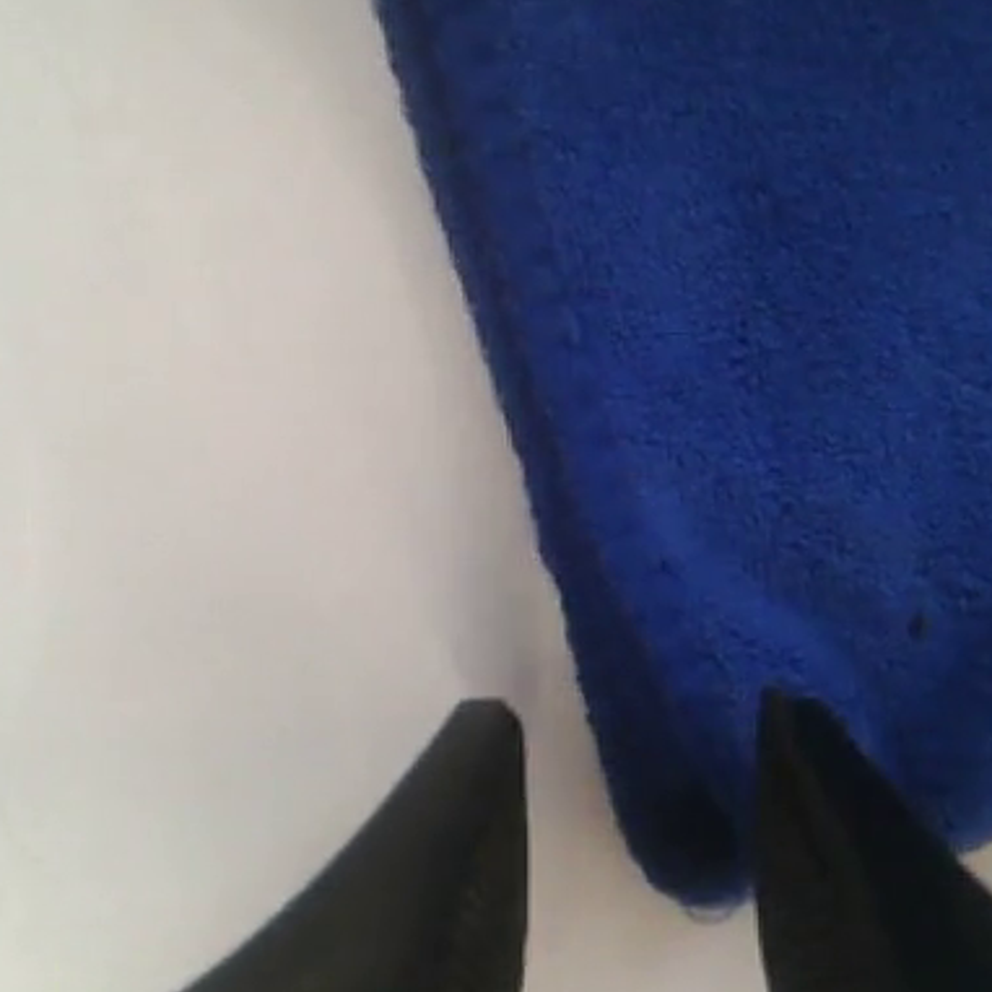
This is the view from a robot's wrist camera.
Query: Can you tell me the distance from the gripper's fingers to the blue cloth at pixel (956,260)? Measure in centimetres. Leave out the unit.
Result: 6.3
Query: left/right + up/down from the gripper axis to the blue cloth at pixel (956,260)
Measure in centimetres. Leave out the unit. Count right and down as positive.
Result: 3.3, -4.4
